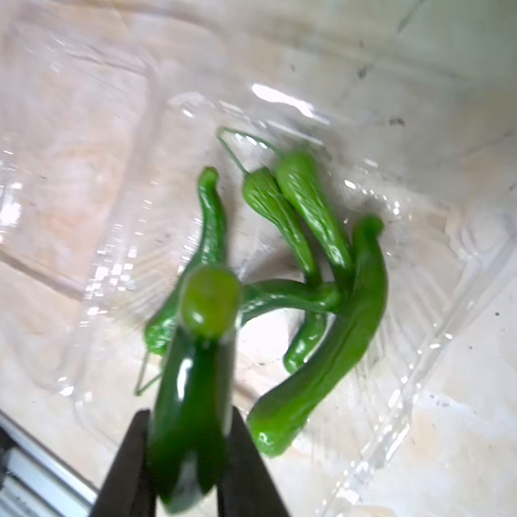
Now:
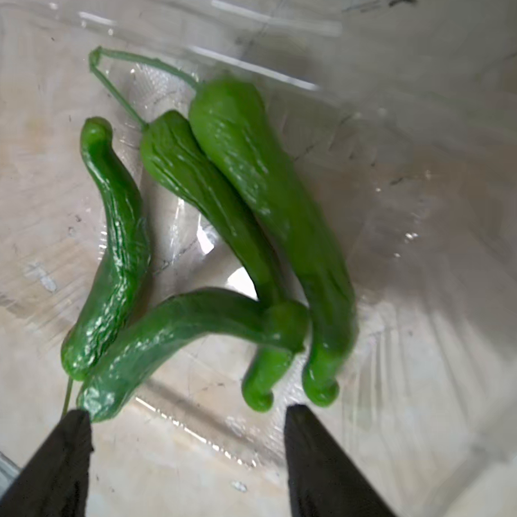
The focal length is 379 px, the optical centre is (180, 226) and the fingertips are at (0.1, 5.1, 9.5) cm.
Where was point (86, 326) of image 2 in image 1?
[170, 312]
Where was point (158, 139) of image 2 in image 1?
[258, 182]
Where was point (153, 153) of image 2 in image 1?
[254, 190]
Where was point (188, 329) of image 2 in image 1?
[259, 305]
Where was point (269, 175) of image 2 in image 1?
[323, 207]
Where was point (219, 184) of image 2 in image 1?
[290, 211]
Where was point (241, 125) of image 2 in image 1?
[308, 178]
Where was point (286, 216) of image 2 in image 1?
[329, 233]
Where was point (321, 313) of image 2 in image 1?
[346, 290]
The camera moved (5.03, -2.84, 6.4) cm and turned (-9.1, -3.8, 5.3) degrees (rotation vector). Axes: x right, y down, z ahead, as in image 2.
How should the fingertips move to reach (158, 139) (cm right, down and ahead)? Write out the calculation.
In image 1: (258, 182)
Lens distortion: small
Without the rotation = (258, 182) rotated by (9.1, 3.8, -5.3) degrees = (280, 109)
Disparity in x = 280 - 158 = 122 px
Pixels from centre = 280 - 180 = 100 px
Depth = (focal length * move right - pixels from centre * move ahead) / disparity = (379 * 5.03 - 100 * 6.4) / 122 = (1906.37 - 640) / 122 = 1266.37 / 122 = 10.4 cm
Right of the camera: about -0.6 cm
Down from the camera: about -2.2 cm
Offset = (right, down, depth) - fingertips = (-0.6, -2.2, 10.4) - (0.1, 5.1, 9.5) = (-0.7, -7.3, 0.9) cm
If I closed now, would that point be between the fingertips? no
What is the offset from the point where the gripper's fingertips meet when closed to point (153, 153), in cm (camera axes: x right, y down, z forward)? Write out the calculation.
In image 1: (254, 190)
Lens distortion: small
Without the rotation = (254, 190) rotated by (9.1, 3.8, -5.3) degrees = (276, 119)
Disparity in x = 276 - 153 = 123 px
Pixels from centre = 276 - 180 = 96 px
Depth = (focal length * move right - pixels from centre * move ahead) / disparity = (379 * 5.03 - 96 * 6.4) / 123 = (1906.37 - 614.4) / 123 = 1291.97 / 123 = 10.5 cm
Right of the camera: about -0.7 cm
Down from the camera: about -1.9 cm
Offset = (right, down, depth) - fingertips = (-0.7, -1.9, 10.5) - (0.1, 5.1, 9.5) = (-0.8, -7.0, 1.0) cm
If I closed now, would that point be between the fingertips? no
